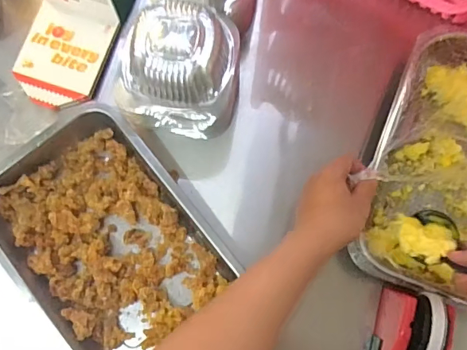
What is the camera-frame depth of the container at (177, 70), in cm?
52.4
